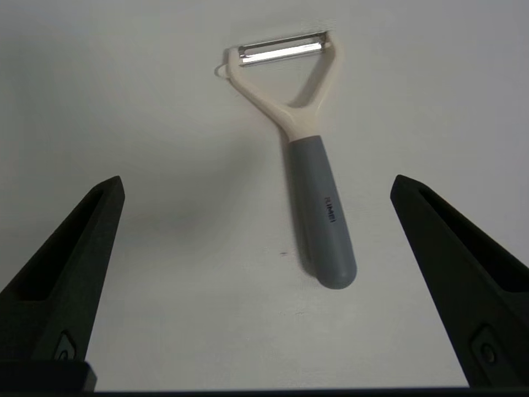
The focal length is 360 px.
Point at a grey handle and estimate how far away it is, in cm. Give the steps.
Pixel: (329, 244)
Edges: (303, 138), (339, 288)
Span in pixels = √((339 - 303)² + (288 - 138)²) = 154 px
True span ≈ 8.3 cm
Distance = focal length × true span / span in pixels = 360 × 8.3 / 154 = 19.4 cm
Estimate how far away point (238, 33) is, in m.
0.203
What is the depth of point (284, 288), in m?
0.203
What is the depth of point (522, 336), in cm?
6.6
